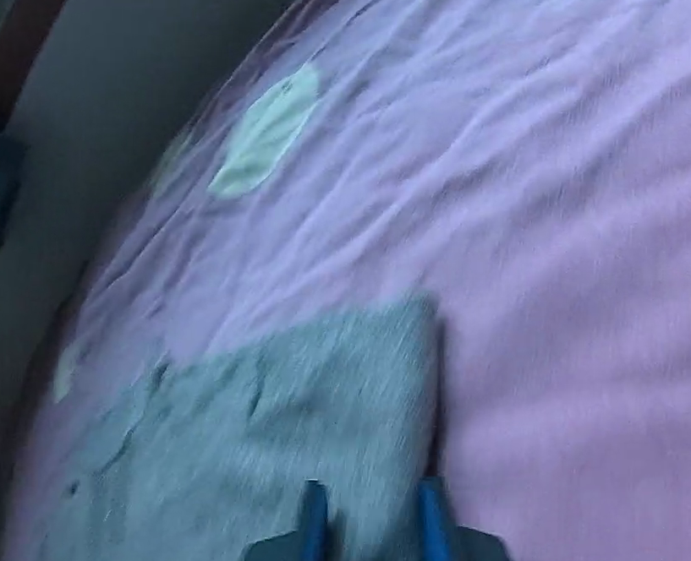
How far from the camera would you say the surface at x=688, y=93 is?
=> 12 cm.
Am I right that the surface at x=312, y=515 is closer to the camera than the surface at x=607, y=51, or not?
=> Yes.
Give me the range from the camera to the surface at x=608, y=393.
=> 10 cm.
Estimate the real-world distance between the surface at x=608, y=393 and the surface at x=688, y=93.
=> 9 cm.
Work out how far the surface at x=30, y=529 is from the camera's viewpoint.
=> 48 cm.
